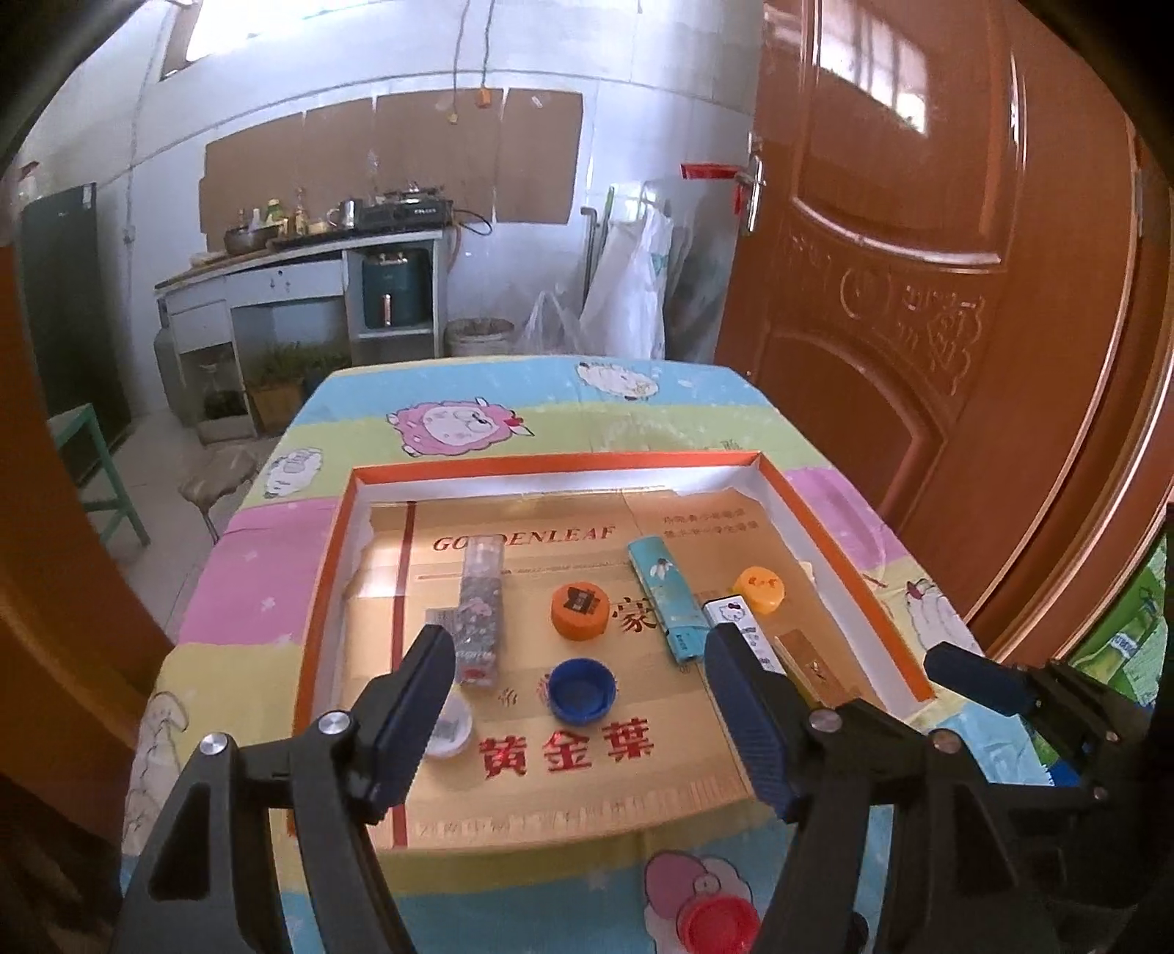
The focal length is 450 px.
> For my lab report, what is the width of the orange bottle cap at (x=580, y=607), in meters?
0.029m
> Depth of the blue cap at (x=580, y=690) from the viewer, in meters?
0.191m
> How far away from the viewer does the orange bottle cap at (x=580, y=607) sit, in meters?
0.221m
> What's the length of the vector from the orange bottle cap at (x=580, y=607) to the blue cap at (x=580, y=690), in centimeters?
4.4cm
